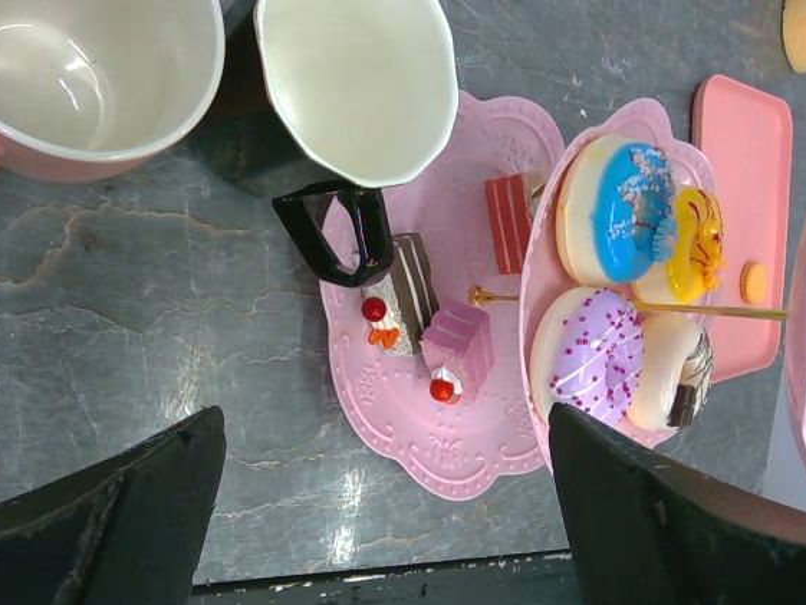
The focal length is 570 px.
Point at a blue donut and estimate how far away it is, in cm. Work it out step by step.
Pixel: (634, 222)
Edges: (630, 144), (635, 279)
Size in pixels = sqrt((635 - 630)**2 + (279 - 144)**2) = 135 px
Real size ~ 5.9 cm
Distance = focal length * real size / size in pixels = 570 * 5.9 / 135 = 24.9 cm
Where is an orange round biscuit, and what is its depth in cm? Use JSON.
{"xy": [754, 283], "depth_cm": 63.3}
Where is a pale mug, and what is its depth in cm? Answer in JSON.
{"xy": [65, 89], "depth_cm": 22.9}
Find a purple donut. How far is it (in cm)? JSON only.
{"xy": [599, 362], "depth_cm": 23.7}
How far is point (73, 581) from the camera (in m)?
0.08
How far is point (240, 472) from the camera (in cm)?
29.7
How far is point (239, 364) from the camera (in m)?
0.29
